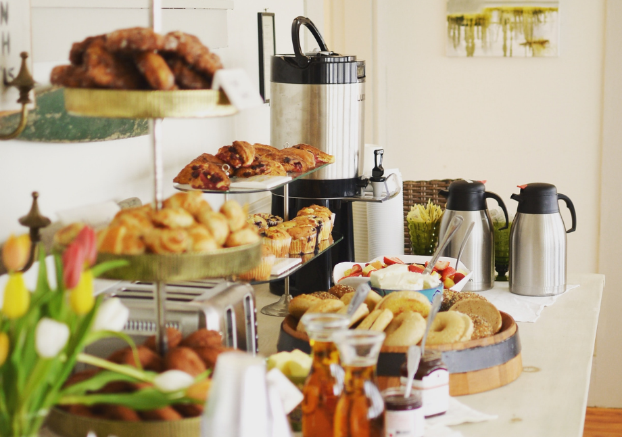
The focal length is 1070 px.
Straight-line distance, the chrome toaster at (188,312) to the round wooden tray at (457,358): 50 cm.
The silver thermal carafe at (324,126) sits 255 cm from the camera.
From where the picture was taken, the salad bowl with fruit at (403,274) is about 220 cm away.
